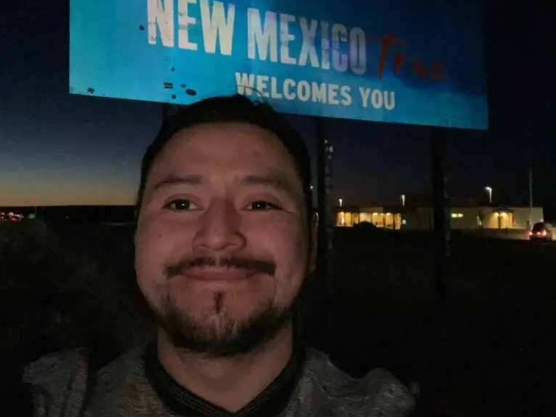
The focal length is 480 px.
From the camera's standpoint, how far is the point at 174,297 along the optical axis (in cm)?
150

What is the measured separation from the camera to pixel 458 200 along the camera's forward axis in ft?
157

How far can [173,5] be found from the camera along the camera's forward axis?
3988mm

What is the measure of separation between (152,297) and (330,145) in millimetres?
3495

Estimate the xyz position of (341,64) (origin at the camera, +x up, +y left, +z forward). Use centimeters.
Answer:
(144, -64, 472)

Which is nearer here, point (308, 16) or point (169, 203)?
point (169, 203)

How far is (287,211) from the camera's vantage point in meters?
1.66

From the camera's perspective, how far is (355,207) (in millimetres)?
55699

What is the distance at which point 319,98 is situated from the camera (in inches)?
183

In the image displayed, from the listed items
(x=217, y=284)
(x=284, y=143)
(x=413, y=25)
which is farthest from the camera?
(x=413, y=25)

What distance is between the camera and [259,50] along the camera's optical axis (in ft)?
14.1

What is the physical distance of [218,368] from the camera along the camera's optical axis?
5.06ft

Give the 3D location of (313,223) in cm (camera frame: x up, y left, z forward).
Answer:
(-6, -15, 197)

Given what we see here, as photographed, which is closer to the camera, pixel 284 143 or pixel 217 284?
pixel 217 284

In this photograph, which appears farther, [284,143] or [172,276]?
[284,143]

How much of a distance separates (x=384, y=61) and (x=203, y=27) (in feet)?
6.50

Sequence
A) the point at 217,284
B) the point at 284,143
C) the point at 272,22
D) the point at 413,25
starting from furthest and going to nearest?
the point at 413,25 → the point at 272,22 → the point at 284,143 → the point at 217,284

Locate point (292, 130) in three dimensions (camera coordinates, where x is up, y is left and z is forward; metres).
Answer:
(0.32, -0.06, 1.93)

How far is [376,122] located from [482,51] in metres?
1.83

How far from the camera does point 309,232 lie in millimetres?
1824

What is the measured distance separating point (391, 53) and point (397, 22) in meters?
0.36

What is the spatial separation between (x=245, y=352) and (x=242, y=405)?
0.22 meters
